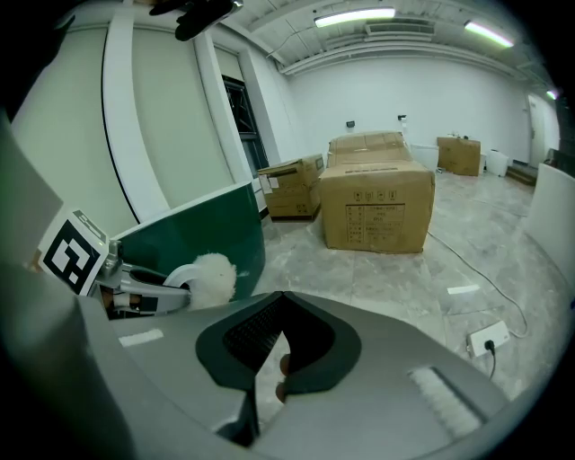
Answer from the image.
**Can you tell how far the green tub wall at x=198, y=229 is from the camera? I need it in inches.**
That's 14 inches.

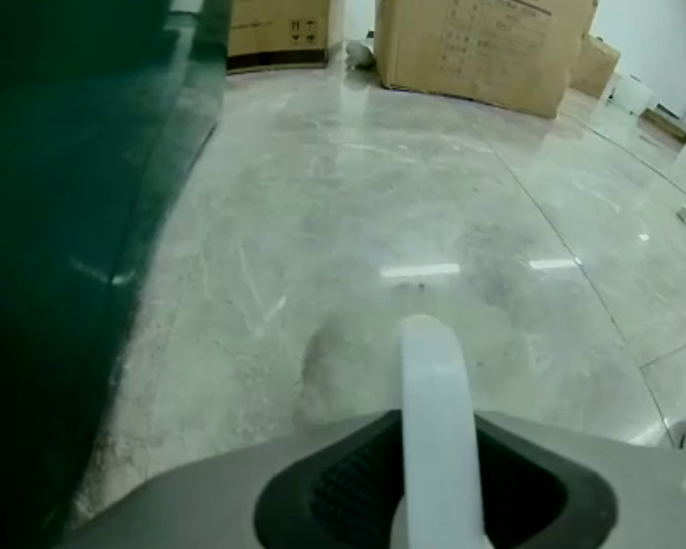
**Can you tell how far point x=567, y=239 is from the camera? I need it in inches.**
That's 9 inches.

